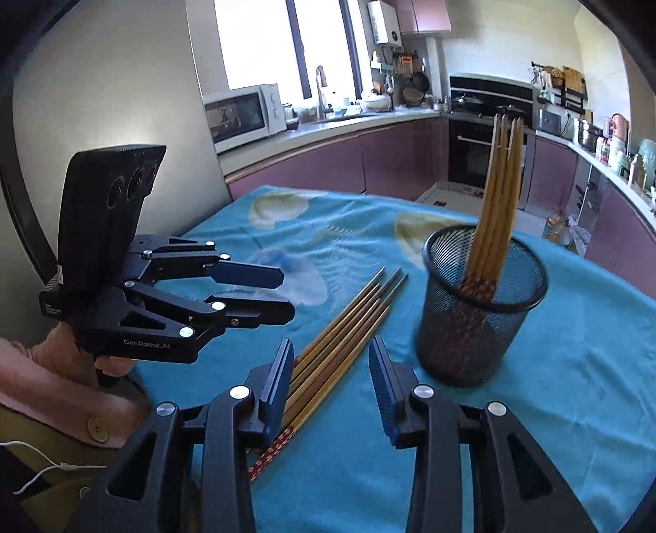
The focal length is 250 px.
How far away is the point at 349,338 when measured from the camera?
0.726ft

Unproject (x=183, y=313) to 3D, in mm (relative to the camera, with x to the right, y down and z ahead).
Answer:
(-78, 16, 118)

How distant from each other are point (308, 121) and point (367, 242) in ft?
4.635

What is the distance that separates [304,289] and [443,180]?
2.413 meters

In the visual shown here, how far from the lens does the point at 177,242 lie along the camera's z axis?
0.185 m

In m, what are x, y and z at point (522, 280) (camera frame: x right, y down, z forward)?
(0.136, -0.002, 0.139)

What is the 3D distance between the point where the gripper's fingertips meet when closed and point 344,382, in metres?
0.077

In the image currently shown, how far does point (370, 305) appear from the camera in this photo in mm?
249

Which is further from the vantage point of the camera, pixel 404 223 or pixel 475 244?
pixel 404 223

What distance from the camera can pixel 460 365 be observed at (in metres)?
0.156

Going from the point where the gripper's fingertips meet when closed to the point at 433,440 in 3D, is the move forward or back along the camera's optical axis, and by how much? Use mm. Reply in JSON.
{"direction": "back", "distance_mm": 74}

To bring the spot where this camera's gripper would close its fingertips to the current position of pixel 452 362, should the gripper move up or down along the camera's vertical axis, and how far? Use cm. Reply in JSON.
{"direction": "down", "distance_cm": 2.0}

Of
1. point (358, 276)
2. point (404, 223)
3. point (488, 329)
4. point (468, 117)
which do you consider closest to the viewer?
point (488, 329)

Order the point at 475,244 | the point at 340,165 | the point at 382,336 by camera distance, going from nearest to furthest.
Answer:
the point at 475,244 < the point at 382,336 < the point at 340,165

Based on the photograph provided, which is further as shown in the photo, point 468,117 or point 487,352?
point 468,117

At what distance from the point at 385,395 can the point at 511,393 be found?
0.498ft

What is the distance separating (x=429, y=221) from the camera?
33.5 centimetres

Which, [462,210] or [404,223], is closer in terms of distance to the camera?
[404,223]

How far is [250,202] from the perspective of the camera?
1.690ft

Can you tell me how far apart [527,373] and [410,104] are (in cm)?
288.2

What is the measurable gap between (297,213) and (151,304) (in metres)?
0.347

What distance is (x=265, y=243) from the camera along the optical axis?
375 millimetres

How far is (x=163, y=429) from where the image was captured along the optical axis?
0.051 m

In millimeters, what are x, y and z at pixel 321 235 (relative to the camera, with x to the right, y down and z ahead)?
(-11, -71, 362)

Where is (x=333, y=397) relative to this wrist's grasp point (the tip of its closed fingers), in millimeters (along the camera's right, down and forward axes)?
(3, 53, 54)

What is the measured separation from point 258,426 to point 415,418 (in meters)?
0.048

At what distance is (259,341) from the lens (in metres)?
0.237
